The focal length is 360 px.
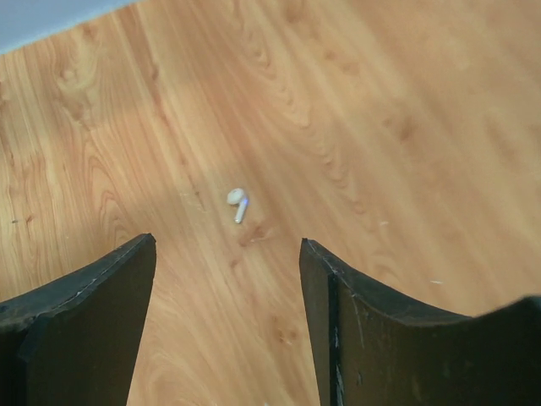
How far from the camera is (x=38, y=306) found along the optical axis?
7.4 cm

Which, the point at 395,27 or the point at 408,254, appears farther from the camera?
the point at 395,27

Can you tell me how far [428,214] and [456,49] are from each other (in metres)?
0.19

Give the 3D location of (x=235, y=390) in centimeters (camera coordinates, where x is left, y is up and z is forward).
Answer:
(2.9, -15.2, 29.2)

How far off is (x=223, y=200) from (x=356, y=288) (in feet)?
0.86

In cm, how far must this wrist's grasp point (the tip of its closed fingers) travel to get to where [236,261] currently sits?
18.0

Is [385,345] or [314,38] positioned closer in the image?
[385,345]

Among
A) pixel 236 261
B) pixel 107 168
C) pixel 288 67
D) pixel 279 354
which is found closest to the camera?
pixel 279 354

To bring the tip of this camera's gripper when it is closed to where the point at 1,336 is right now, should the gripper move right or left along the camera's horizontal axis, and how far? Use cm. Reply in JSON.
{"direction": "left", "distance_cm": 2.2}

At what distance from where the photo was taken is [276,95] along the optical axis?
0.38 meters

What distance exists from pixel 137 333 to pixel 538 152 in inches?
15.29

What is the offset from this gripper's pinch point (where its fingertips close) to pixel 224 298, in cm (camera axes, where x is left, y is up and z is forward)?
(2.2, -6.6, 16.6)

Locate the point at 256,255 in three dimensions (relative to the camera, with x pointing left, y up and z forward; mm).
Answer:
(13, -47, 326)

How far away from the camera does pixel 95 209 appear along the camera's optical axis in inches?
13.37

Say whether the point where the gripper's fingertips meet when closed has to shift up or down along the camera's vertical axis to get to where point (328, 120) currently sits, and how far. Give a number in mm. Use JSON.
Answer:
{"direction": "up", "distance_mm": 100}

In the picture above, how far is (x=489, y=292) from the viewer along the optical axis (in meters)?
0.32

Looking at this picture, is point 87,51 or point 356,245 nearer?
point 356,245

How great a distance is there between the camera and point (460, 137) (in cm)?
36.2

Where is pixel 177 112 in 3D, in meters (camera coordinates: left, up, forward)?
(0.098, 0.094, 0.372)

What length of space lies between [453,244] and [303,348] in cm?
16.0

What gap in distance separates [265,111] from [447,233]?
20.5cm

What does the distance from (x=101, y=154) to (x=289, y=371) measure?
0.892 feet

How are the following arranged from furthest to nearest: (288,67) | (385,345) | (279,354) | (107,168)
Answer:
(288,67) > (107,168) > (279,354) > (385,345)

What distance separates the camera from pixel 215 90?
380 millimetres

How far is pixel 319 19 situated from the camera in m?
0.41

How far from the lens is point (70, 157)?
1.170 ft

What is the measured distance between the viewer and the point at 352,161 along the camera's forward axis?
355 mm
